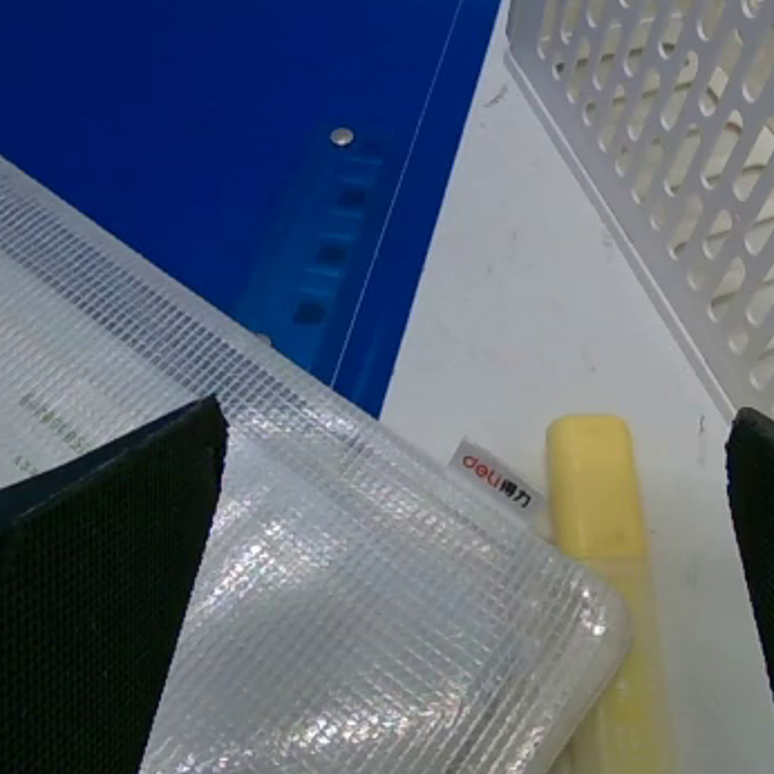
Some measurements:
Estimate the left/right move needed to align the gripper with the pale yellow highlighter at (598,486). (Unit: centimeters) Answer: 3.0cm right, approximately.
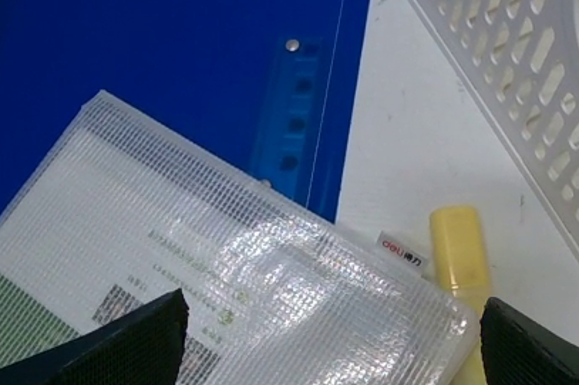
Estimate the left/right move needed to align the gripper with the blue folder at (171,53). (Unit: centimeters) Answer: 9.9cm left, approximately.
